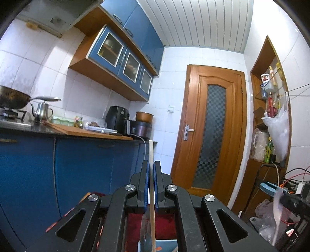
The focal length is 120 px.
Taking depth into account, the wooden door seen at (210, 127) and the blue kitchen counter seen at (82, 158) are 1310 mm apart.
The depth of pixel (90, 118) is 1152 mm.
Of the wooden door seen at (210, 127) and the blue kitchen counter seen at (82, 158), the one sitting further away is the wooden door.
